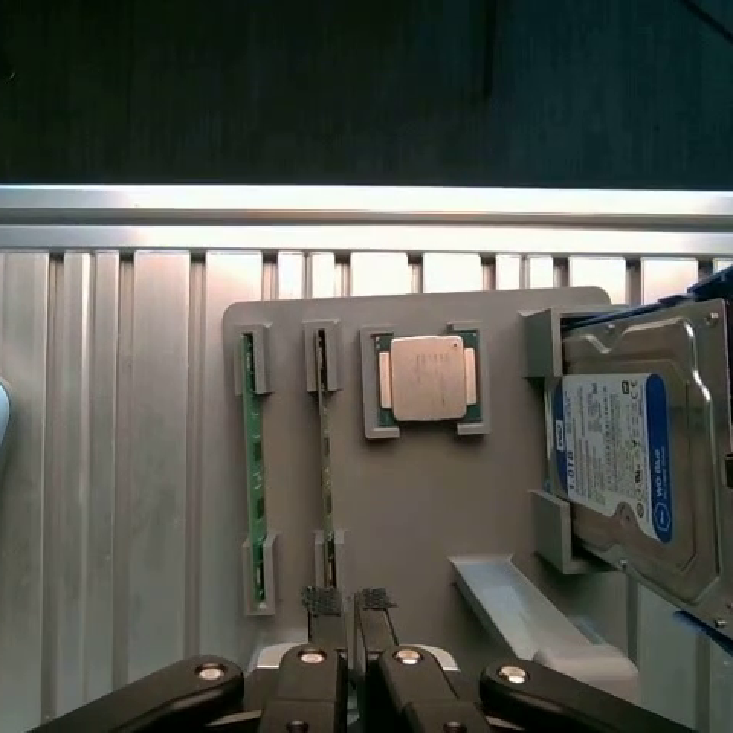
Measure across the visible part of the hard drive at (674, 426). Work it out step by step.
Actual size ≈ 10.1 cm
Endpoints: (667, 307), (686, 611)
Size in the image = √((686 − 667)² + (611 − 307)²) = 305 px
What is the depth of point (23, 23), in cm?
121.7
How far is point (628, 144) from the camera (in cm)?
119.4
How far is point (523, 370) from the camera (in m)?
0.321
